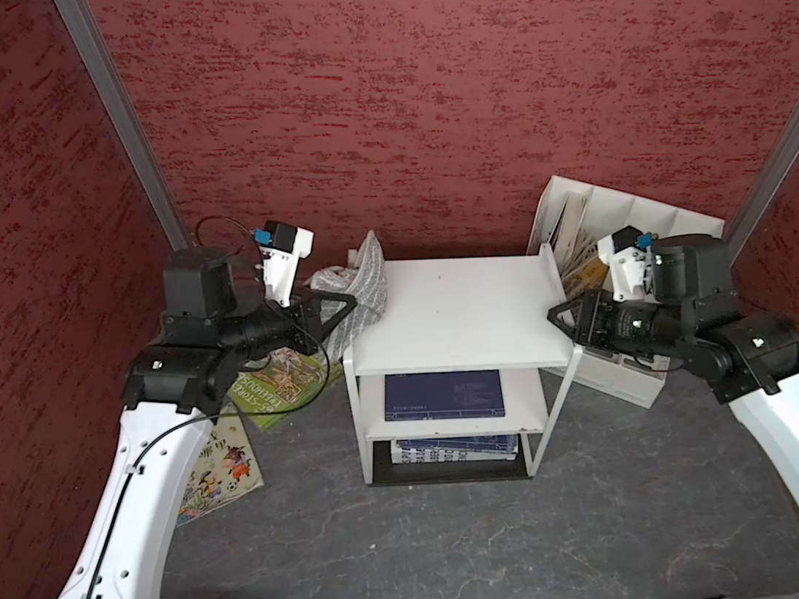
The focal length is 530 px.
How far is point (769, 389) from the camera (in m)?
0.44
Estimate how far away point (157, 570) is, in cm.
42.6
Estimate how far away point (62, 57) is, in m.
0.80
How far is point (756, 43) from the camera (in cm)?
85.8
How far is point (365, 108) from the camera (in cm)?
94.4
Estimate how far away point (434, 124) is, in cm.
95.9
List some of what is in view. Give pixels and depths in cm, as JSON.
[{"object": "white blue magazine in holder", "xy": [562, 203], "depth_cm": 103.8}]
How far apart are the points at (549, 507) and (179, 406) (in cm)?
65.1
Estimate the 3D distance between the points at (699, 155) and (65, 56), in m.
1.10
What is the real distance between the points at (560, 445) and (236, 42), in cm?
88.3
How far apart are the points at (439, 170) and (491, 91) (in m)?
0.18
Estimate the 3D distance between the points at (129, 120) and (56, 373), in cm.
45.8
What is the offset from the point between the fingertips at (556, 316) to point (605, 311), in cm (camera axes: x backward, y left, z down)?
10.0, -3.2, -0.3
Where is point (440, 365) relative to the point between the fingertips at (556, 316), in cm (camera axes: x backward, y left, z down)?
4.0, 15.3, 6.2
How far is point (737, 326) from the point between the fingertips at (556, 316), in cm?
24.9
